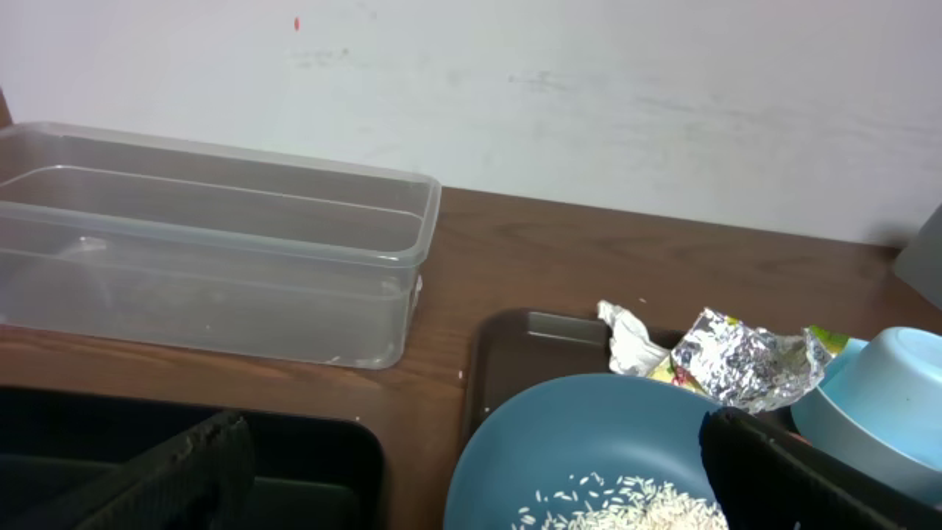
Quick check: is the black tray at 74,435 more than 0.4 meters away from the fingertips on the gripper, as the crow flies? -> no
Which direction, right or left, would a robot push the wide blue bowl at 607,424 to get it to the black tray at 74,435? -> left
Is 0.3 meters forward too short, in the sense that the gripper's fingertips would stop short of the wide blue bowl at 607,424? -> no
